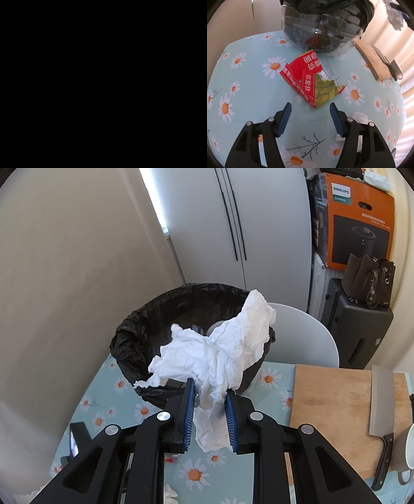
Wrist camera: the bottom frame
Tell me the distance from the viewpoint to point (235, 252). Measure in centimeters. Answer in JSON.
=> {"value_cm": 107.6}
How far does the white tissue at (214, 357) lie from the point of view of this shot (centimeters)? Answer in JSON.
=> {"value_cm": 10.8}
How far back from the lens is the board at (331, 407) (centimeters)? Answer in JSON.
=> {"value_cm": 24.8}
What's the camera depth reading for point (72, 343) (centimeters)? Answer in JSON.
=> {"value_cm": 43.8}
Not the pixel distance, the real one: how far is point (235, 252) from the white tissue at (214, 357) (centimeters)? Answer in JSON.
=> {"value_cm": 115.2}
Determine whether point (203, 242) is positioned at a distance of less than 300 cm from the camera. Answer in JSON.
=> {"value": true}
